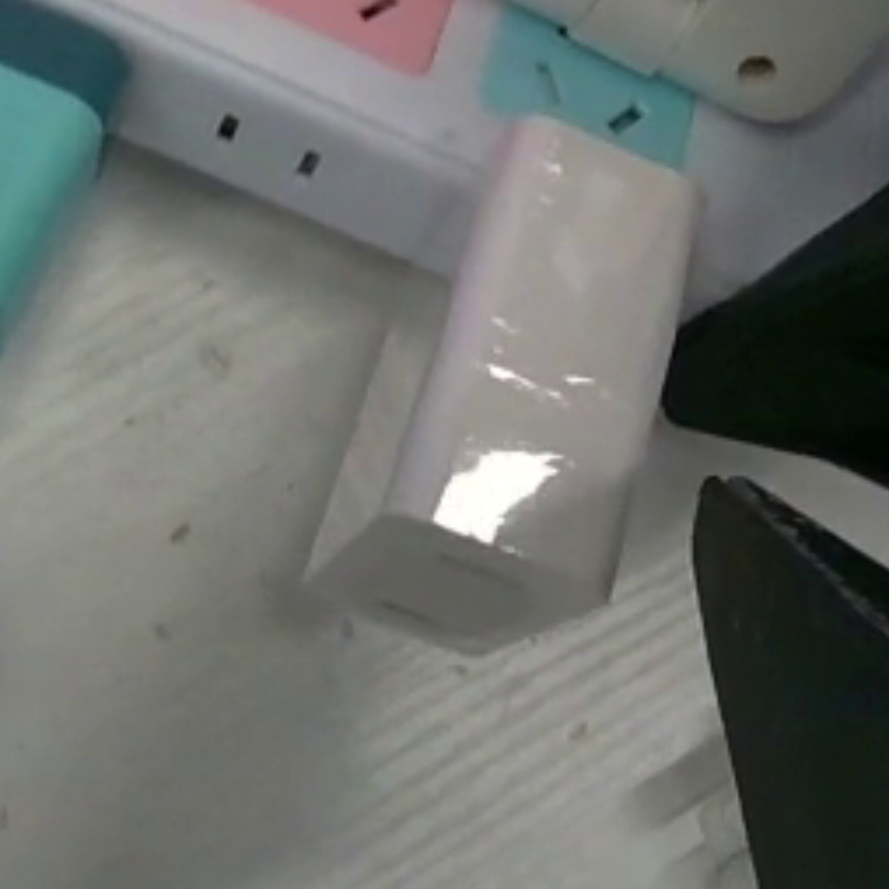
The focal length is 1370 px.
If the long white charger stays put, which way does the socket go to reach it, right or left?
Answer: right
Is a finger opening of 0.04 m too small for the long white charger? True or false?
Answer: false
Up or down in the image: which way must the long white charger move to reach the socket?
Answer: up
